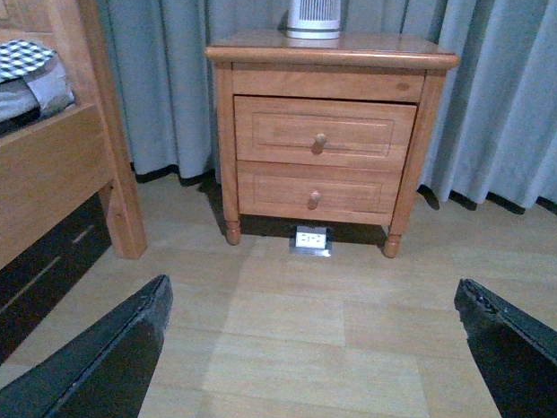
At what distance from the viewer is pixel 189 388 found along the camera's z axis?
0.600 metres

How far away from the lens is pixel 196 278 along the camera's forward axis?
2.756ft

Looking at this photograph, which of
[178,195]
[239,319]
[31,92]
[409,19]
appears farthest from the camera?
[178,195]

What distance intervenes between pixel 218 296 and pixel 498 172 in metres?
0.977

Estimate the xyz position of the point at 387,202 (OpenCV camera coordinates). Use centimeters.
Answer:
(26.0, -1.6, 85.1)

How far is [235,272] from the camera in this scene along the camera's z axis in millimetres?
860

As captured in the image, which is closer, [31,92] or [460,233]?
[31,92]

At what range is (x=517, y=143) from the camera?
1.090 meters

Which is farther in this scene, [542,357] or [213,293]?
[213,293]

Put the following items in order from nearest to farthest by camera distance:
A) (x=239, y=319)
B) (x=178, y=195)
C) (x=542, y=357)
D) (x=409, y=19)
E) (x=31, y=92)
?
(x=542, y=357), (x=31, y=92), (x=239, y=319), (x=409, y=19), (x=178, y=195)

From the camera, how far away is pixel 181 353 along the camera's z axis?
66.2 centimetres

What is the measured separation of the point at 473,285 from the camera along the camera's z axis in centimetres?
9.4

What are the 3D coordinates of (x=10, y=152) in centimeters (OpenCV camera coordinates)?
(-39.8, -8.3, 53.0)

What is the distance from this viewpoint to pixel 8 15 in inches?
25.93

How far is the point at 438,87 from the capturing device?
0.690 metres

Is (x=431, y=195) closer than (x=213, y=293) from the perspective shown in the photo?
No

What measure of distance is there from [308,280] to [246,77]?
1.536 ft

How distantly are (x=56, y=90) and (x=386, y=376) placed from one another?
77.8 cm

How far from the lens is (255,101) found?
75.7 centimetres

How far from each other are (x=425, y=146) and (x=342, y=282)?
1.159 feet

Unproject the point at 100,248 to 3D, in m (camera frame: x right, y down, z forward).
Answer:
(-0.461, 0.102, 0.925)

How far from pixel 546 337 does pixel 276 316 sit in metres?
0.707

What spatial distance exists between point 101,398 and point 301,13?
84.0 centimetres
